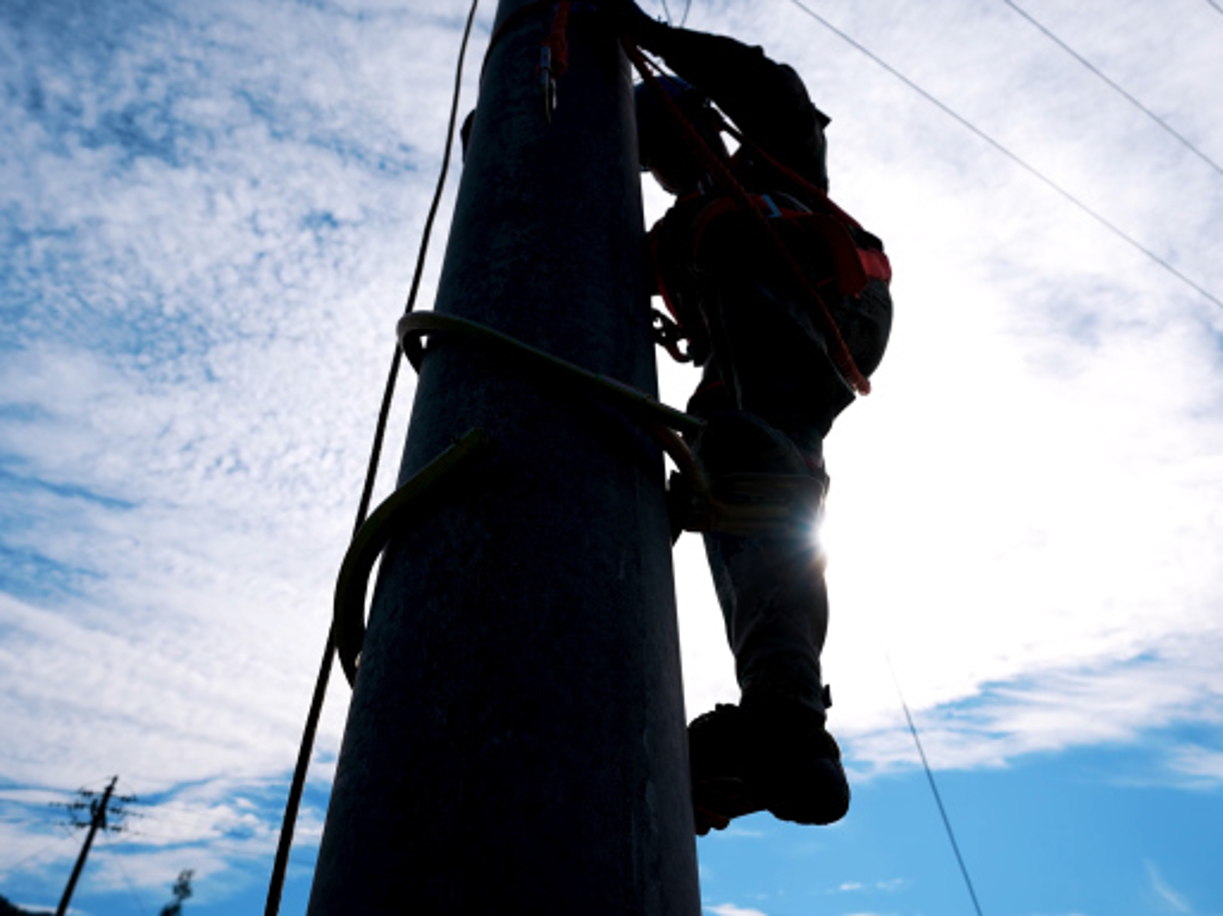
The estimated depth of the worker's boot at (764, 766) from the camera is 1.77 meters.
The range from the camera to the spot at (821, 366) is 2.38 meters.
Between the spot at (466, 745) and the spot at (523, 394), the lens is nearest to the spot at (466, 745).
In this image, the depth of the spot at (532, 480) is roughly 1.28 meters.
